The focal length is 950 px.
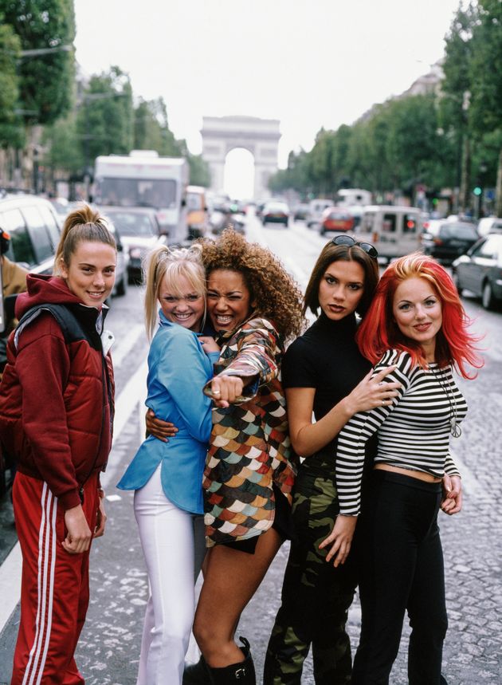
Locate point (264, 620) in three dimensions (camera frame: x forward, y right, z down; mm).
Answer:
(4301, 59, 1258)

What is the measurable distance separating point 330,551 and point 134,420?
18.1ft

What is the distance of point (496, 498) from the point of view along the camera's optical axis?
6.38 m

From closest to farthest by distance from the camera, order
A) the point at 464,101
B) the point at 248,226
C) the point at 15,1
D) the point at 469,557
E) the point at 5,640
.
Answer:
the point at 5,640 < the point at 469,557 < the point at 15,1 < the point at 464,101 < the point at 248,226

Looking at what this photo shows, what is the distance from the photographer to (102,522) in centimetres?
323

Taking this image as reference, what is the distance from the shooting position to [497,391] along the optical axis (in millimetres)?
10516

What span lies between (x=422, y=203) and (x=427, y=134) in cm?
662

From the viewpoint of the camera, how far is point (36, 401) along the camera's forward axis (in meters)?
2.77

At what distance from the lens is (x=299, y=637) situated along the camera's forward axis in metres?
3.11

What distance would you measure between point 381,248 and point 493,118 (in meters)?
5.85

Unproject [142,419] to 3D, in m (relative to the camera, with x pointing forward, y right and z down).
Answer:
(8.39, -0.96, 0.68)

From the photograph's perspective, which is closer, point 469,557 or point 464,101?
point 469,557

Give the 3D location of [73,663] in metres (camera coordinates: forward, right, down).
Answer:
(3.13, -0.58, 1.06)

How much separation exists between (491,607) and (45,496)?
249 cm

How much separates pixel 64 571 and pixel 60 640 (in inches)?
8.2

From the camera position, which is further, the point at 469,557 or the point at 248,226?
the point at 248,226

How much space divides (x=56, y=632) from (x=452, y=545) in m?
3.09

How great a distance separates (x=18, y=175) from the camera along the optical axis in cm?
4847

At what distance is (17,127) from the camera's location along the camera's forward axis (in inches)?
1567

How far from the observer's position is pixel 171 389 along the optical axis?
285 centimetres

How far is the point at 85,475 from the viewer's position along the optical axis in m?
2.95

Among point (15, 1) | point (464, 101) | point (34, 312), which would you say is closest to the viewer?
point (34, 312)

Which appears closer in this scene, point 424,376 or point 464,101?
point 424,376
